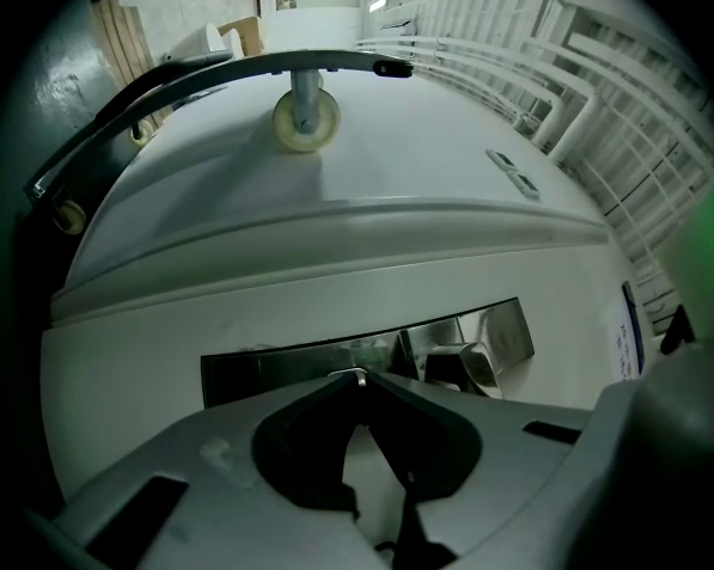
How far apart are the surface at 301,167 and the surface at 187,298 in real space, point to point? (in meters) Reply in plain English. Best guess: 0.272 m.
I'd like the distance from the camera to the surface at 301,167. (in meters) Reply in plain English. I'd estimate 0.281 m.
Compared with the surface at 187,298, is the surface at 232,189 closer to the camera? No.
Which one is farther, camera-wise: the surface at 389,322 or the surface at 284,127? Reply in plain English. My answer is the surface at 284,127.
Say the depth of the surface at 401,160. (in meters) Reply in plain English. 0.311 m.
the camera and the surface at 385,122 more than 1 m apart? No.
